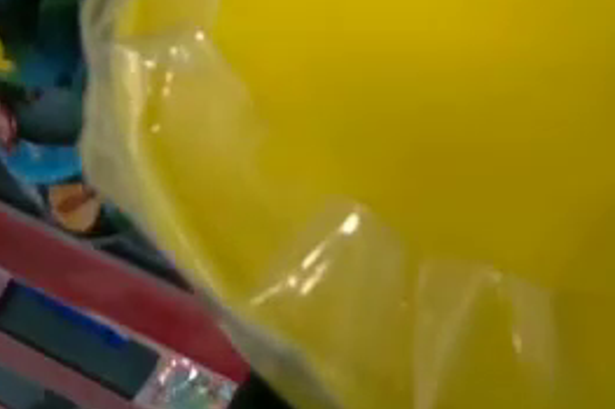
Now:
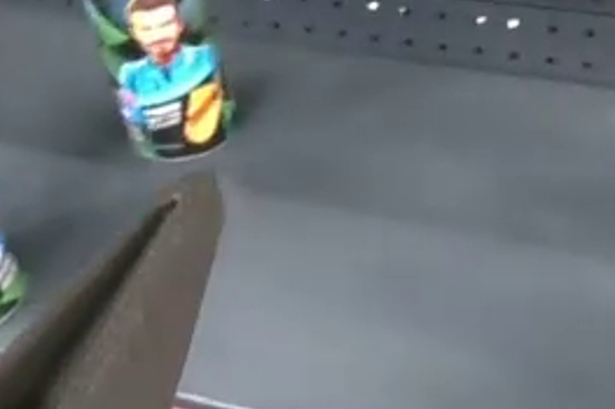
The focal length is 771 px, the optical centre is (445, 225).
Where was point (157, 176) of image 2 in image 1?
hidden
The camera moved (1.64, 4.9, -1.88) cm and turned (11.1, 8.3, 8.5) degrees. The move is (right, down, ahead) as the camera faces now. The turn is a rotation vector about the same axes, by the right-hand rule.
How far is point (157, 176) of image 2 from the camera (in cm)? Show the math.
Match in image 1: hidden, so can't triangulate
Depth by eye: about 45.1 cm
